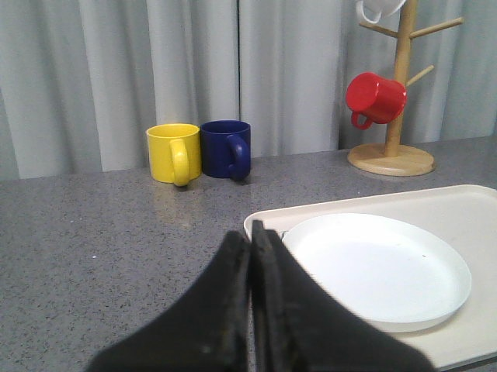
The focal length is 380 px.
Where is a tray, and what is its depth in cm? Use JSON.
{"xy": [458, 213], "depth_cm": 51.6}
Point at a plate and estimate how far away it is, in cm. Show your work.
Position in the image: (385, 267)
Edge pixels: (307, 220), (454, 312)
Size in pixels = sqrt((454 - 307)^2 + (312 - 220)^2) = 173 px
True size ≈ 18.1 cm
Depth = focal length * true size / size in pixels = 380 * 18.1 / 173 = 39.8 cm
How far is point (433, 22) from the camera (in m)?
0.732
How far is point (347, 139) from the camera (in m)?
0.787
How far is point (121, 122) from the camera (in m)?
0.672
